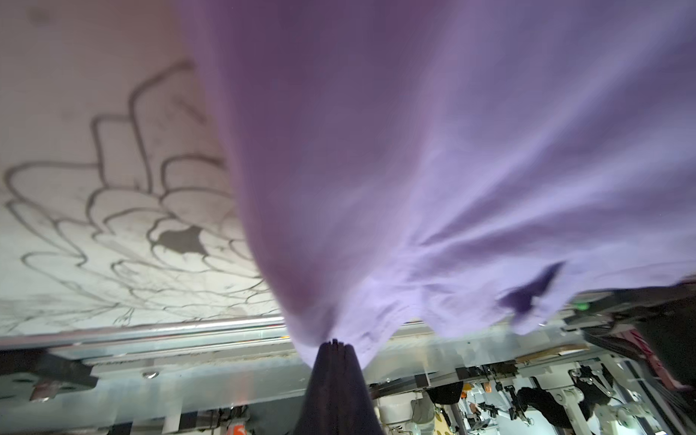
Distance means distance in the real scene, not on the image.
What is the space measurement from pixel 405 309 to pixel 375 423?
3.19 inches

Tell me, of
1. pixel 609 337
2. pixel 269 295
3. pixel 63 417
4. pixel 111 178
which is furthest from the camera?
pixel 609 337

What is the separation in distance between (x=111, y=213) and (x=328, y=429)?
0.07 m

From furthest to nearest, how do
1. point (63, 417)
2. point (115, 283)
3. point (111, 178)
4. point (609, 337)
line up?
point (609, 337) → point (63, 417) → point (115, 283) → point (111, 178)

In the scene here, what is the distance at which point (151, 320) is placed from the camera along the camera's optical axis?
118 mm

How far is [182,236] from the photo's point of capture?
0.07 metres

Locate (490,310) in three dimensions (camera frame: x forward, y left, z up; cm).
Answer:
(15.1, -8.3, -5.0)

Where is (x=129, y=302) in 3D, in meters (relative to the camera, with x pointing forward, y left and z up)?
(0.101, 0.090, -0.033)

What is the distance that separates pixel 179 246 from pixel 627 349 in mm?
406

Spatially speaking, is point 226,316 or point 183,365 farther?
point 183,365

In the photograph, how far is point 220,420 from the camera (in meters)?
0.65

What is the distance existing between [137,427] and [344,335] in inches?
24.20

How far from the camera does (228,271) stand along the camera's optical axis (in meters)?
0.10

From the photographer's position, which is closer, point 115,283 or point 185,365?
point 115,283

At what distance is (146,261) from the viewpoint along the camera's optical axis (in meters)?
0.08

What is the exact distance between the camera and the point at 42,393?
134 mm

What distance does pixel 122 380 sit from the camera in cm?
18.4

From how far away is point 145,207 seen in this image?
0.203 feet

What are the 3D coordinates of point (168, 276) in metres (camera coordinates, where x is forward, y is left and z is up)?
(0.089, 0.065, -0.020)

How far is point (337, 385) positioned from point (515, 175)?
0.227ft

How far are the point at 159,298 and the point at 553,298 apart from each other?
0.19 m

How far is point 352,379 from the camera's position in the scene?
0.247 ft
